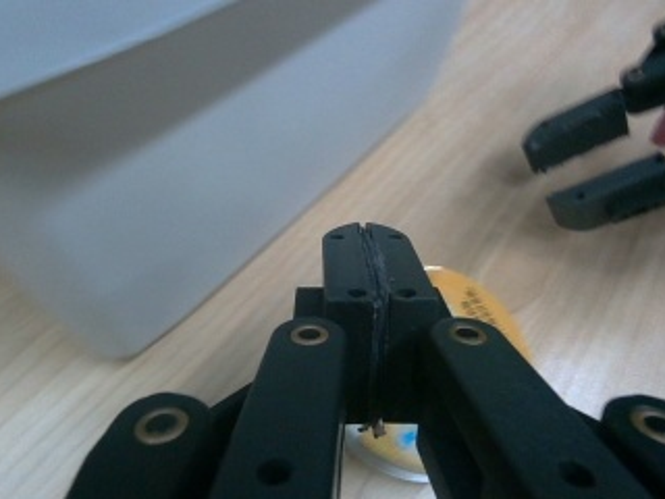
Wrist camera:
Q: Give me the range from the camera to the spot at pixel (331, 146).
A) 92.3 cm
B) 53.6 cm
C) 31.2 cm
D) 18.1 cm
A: D
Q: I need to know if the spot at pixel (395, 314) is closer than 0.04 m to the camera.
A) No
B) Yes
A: A
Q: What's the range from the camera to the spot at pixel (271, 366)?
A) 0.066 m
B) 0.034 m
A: A
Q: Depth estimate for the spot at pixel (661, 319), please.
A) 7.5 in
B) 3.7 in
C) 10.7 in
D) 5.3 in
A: A
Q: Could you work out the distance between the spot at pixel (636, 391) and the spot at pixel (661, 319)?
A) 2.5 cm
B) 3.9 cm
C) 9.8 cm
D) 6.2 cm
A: B
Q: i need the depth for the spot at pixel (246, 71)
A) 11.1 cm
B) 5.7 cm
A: A
